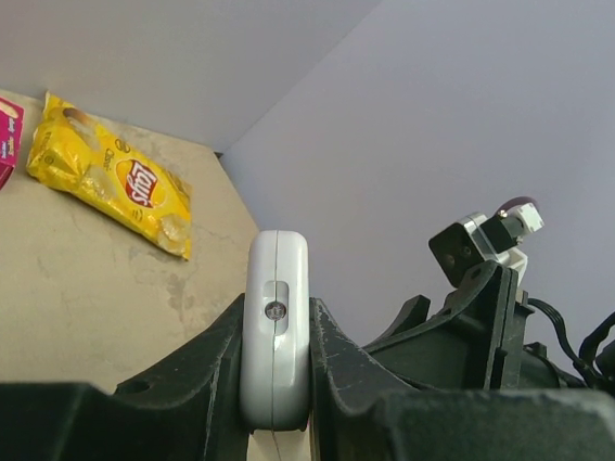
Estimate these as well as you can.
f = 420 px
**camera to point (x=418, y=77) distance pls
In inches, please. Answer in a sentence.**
Point (x=418, y=77) appears at a camera distance of 29.5 inches.

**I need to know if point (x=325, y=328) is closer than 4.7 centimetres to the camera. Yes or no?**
no

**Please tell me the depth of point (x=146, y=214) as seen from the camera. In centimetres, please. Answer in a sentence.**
The range from the camera to point (x=146, y=214) is 56.3 centimetres.

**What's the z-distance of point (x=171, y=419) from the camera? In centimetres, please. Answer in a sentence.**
The distance between the lens and point (x=171, y=419) is 5.2 centimetres.

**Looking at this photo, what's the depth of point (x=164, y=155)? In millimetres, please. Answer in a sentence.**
Measured from the camera, point (x=164, y=155) is 727 millimetres away.

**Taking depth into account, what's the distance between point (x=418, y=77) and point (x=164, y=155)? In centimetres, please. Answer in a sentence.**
The 3D distance between point (x=418, y=77) and point (x=164, y=155) comes to 46.4 centimetres.

